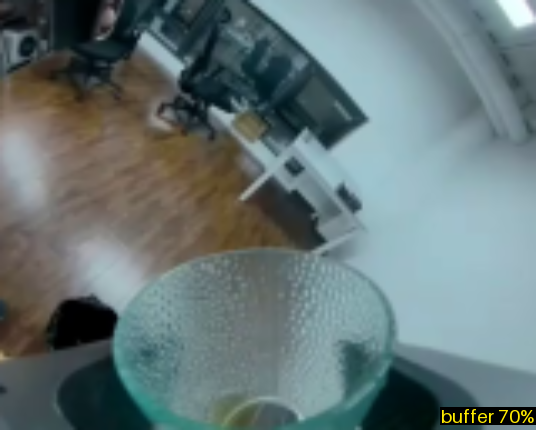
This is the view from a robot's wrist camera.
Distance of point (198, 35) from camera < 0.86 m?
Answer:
No.
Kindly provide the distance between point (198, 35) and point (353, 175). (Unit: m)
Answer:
2.44
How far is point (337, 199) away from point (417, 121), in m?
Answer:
1.23
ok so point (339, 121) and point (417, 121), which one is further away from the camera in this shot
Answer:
point (339, 121)
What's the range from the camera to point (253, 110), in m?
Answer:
2.42
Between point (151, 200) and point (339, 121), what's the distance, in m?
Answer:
2.05
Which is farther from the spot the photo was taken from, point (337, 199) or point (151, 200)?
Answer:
point (337, 199)
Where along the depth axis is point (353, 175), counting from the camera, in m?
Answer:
2.18
